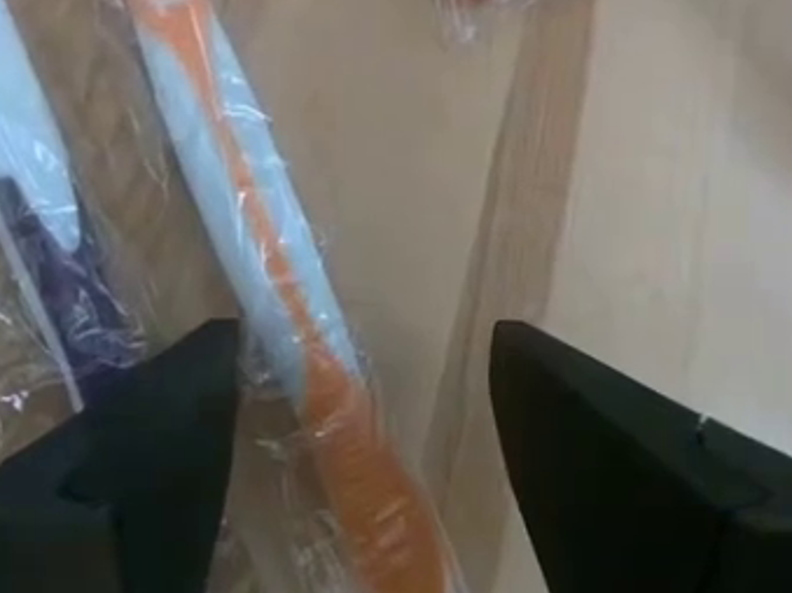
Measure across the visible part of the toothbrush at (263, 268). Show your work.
Actual size ≈ 1.3 cm
Edge pixels: (231, 282), (313, 248)
Size in the image = sqrt((313 - 231)^2 + (282 - 248)^2) = 89 px
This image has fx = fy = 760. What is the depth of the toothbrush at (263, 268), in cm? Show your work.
Distance from the camera = focal length * actual size / size in the image = 760 * 1.3 / 89 = 11.1 cm
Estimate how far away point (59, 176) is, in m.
0.102
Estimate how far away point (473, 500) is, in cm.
11.4
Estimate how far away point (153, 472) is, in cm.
6.3
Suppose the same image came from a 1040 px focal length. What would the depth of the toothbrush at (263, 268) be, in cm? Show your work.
Distance from the camera = focal length * actual size / size in the image = 1040 * 1.3 / 89 = 15.2 cm
